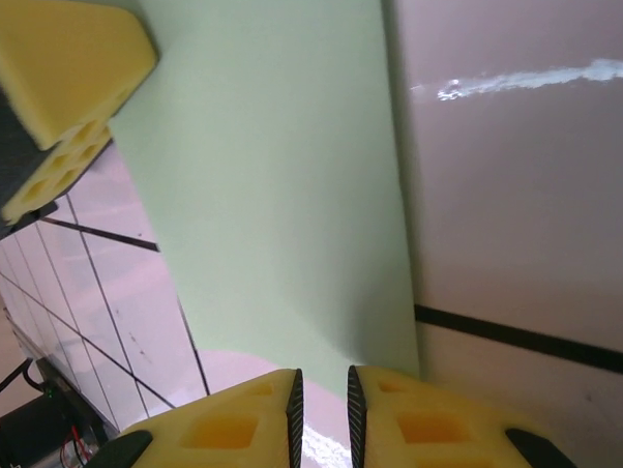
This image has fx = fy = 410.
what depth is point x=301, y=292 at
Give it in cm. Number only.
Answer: 11.0
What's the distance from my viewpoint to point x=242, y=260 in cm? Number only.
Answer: 12.5
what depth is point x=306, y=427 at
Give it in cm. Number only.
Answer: 13.3
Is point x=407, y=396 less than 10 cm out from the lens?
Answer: Yes.
